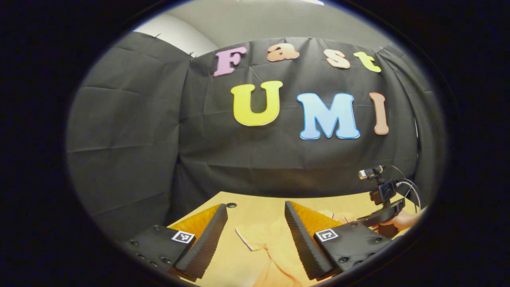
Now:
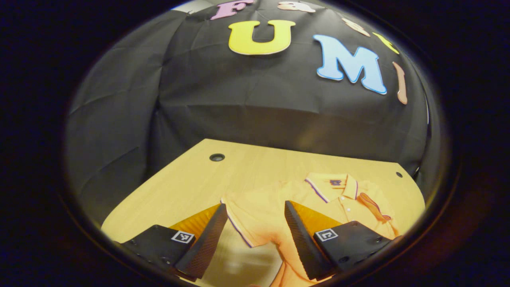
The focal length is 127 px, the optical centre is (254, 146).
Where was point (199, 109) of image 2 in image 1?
[217, 168]
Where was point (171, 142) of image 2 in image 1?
[193, 190]
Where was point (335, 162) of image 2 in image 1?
[319, 201]
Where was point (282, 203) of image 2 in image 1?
[273, 229]
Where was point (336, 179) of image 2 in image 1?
hidden
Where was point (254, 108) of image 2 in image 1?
[257, 169]
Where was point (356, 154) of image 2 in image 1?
[340, 190]
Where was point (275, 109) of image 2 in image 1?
[271, 169]
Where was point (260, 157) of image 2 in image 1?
[263, 203]
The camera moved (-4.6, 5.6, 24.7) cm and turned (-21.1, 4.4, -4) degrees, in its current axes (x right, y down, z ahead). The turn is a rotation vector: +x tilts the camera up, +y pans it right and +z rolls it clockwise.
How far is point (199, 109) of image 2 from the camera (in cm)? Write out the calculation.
Same point in image 1: (217, 168)
Lens distortion: too large to triangulate
Depth: about 58.4 cm
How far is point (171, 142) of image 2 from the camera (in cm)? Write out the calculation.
Same point in image 1: (193, 190)
Lens distortion: too large to triangulate
Depth: about 72.3 cm
